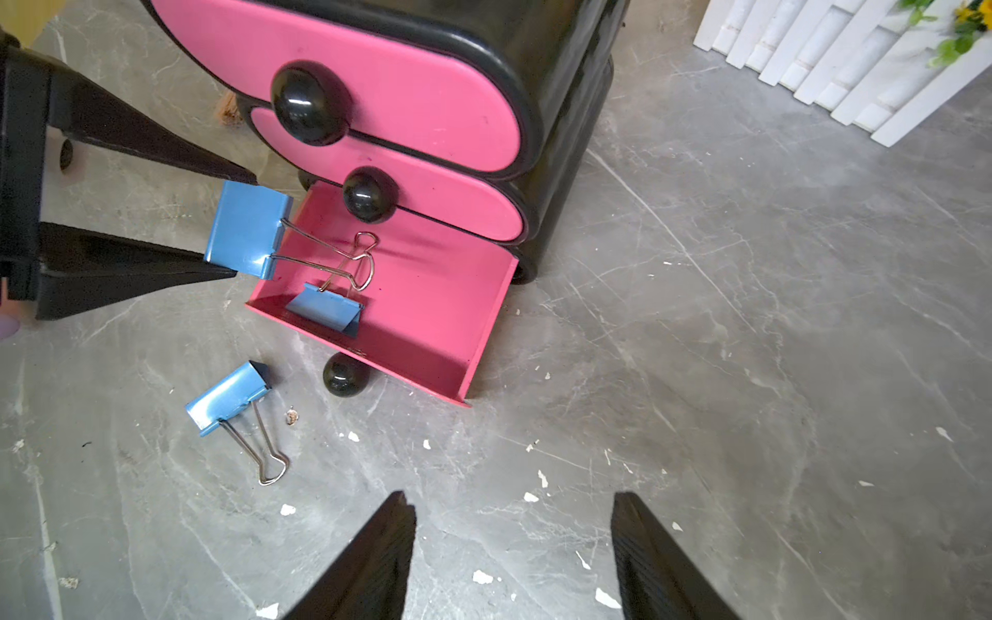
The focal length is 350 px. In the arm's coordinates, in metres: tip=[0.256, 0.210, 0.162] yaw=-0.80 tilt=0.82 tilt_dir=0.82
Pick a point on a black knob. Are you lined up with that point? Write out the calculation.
Black knob: pixel (343, 375)
Going straight down, the gripper lands at: (518, 473)
Error right in the picture ≈ -0.118 m
Error up in the picture ≈ 0.058 m
Picture right, in the arm's axes = (cos(yaw), sin(yaw)) = (cos(-0.80), sin(-0.80)) = (0.697, -0.717)
Picture up, in the arm's axes = (-sin(yaw), cos(yaw)) = (0.717, 0.697)
Move = error right * picture right + error up * picture up = -0.118 * (0.697, -0.717) + 0.058 * (0.717, 0.697) = (-0.041, 0.125) m
New position = tip + move = (0.256, 0.210) + (-0.041, 0.125) = (0.215, 0.335) m
Distance to move = sqrt((-0.041)^2 + 0.125^2) = 0.132 m
Lined up (within 0.02 m)? 0.132 >= 0.02, so no
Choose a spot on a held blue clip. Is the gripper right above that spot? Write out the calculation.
Held blue clip: pixel (248, 228)
Going straight down, the gripper lands at: (518, 473)
Error right in the picture ≈ -0.156 m
Error up in the picture ≈ 0.126 m
Picture right, in the arm's axes = (cos(yaw), sin(yaw)) = (cos(-0.80), sin(-0.80)) = (0.697, -0.717)
Picture up, in the arm's axes = (-sin(yaw), cos(yaw)) = (0.717, 0.697)
Move = error right * picture right + error up * picture up = -0.156 * (0.697, -0.717) + 0.126 * (0.717, 0.697) = (-0.018, 0.200) m
New position = tip + move = (0.256, 0.210) + (-0.018, 0.200) = (0.238, 0.410) m
Distance to move = sqrt((-0.018)^2 + 0.200^2) = 0.201 m
Lined up (within 0.02 m)? 0.201 >= 0.02, so no
